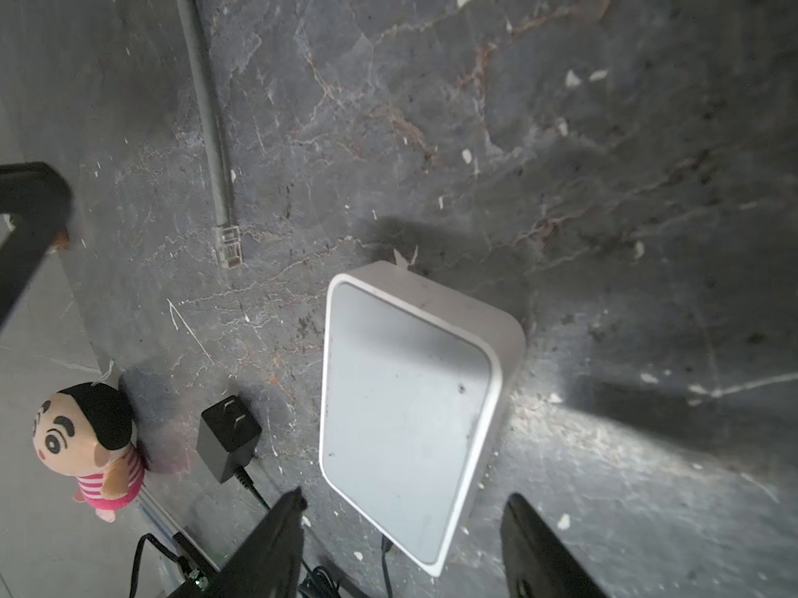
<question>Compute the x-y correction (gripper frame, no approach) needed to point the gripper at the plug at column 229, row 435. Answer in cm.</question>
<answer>left 11.4 centimetres / down 8.6 centimetres</answer>
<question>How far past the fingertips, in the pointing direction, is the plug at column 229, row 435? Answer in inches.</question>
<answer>roughly 4.4 inches</answer>
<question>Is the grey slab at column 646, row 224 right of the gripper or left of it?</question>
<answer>right</answer>
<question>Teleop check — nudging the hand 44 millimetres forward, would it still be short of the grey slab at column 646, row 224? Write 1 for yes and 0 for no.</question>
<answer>0</answer>
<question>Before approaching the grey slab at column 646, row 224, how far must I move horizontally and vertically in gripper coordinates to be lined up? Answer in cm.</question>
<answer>right 6.1 centimetres / up 6.7 centimetres</answer>
